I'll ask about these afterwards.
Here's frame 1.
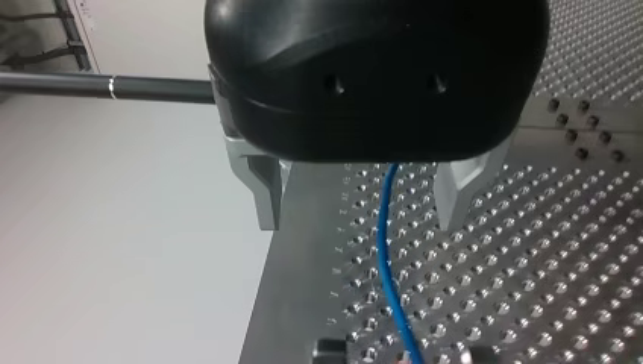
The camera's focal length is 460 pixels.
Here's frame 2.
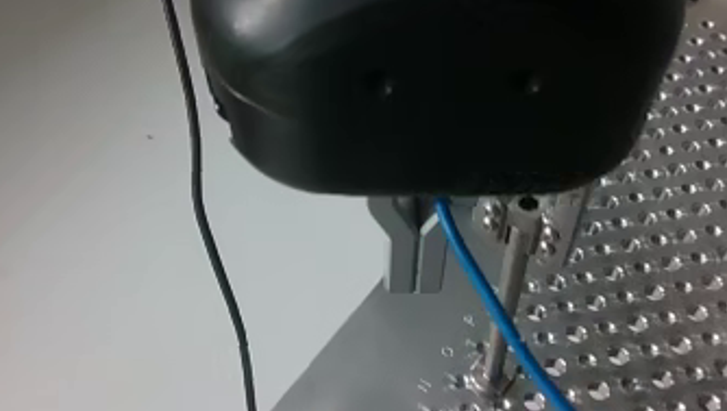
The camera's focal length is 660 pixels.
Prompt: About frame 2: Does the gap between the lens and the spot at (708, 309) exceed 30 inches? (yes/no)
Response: no

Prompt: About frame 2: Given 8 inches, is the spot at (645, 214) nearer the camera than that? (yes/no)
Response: no

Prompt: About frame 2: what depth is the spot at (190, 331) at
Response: about 42.2 inches

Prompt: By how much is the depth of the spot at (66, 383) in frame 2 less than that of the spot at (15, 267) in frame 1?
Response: 6.9 inches

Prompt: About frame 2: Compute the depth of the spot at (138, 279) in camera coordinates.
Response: about 45.5 inches

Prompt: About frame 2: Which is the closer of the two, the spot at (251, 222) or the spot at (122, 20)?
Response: the spot at (251, 222)

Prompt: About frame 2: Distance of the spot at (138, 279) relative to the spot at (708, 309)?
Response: about 40.2 inches

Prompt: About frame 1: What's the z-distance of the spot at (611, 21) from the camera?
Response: about 26.3 inches

